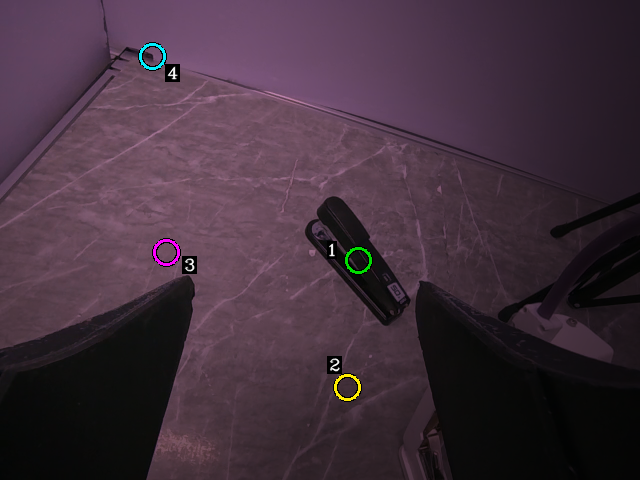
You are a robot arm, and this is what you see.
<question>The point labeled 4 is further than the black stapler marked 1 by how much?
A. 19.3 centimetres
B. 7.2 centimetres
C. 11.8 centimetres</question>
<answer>A</answer>
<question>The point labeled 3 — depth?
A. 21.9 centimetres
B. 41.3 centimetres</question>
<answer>B</answer>
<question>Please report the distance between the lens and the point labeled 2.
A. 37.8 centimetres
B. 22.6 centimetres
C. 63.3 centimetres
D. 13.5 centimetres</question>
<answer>A</answer>
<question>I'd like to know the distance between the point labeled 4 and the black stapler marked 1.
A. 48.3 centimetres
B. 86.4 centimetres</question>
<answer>A</answer>
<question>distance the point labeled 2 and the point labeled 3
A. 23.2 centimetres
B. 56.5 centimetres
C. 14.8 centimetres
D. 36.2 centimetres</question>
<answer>A</answer>
